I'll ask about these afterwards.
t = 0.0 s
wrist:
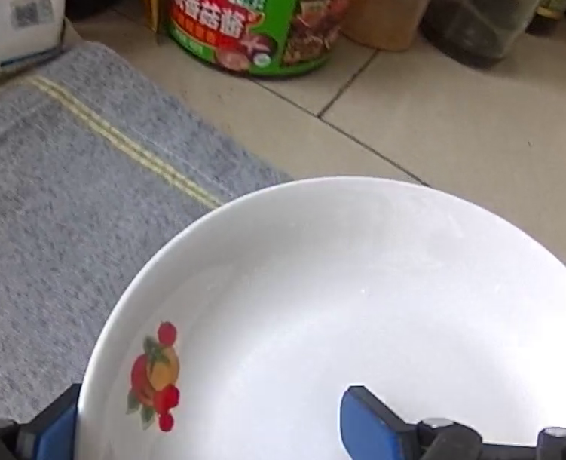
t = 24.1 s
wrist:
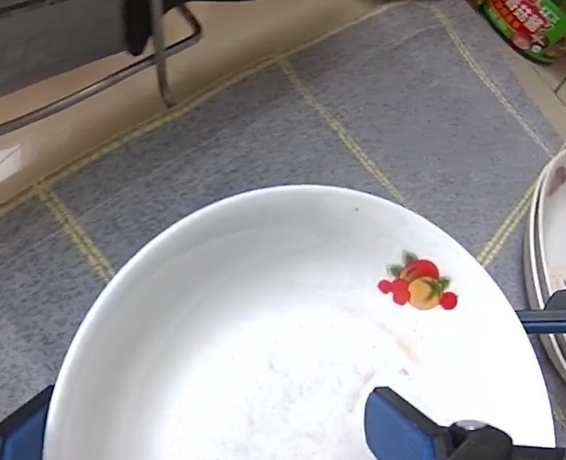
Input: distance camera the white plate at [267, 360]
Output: 0.164 m.
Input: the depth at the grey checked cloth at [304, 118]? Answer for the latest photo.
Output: 0.294 m.
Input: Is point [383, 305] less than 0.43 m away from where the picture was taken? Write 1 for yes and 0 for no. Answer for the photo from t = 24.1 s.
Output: 1
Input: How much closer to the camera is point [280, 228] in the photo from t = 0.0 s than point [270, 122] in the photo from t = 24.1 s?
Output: 0.112 m.
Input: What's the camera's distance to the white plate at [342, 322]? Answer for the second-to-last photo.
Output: 0.179 m.
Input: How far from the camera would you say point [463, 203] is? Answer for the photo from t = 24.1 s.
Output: 0.317 m.
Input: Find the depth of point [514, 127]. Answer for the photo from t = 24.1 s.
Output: 0.367 m.
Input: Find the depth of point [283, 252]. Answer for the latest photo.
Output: 0.169 m.
